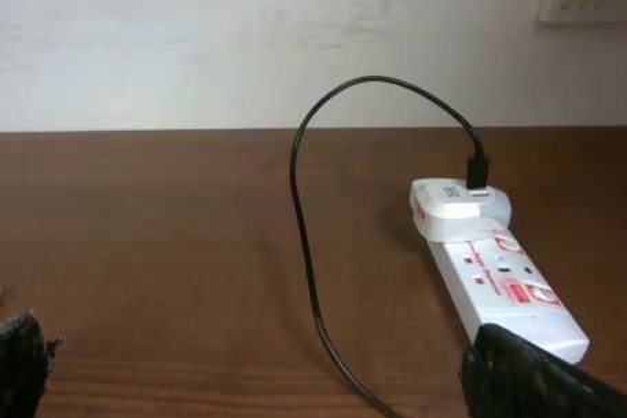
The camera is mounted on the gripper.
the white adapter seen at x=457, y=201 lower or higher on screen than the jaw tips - higher
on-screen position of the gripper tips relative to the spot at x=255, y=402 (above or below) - above
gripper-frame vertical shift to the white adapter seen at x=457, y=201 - down: 9 cm
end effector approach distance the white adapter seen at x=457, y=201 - 24 cm
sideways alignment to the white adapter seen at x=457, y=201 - right: 15 cm
